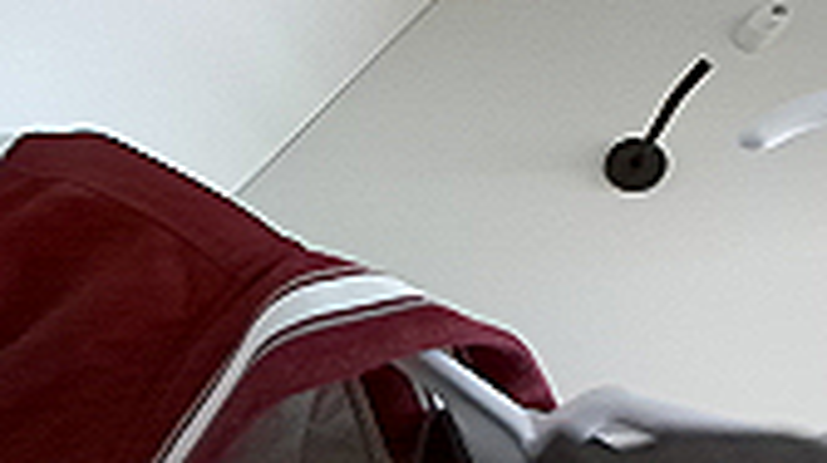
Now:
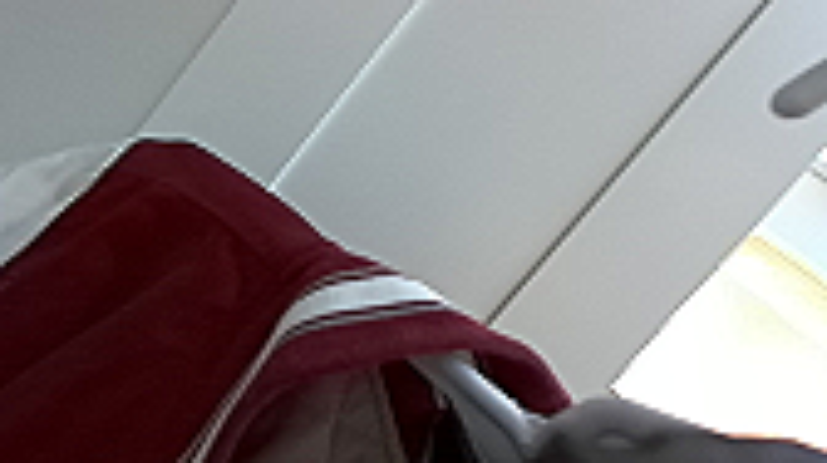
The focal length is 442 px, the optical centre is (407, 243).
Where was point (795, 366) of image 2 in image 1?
out of view
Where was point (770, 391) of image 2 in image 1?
out of view
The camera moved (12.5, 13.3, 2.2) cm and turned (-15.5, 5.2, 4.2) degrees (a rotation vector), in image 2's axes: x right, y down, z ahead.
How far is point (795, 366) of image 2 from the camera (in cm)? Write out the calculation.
Same point in image 1: out of view, so can't triangulate
Estimated depth ~ 352.2 cm
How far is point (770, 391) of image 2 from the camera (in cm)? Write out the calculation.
Same point in image 1: out of view, so can't triangulate
Estimated depth ~ 353.9 cm
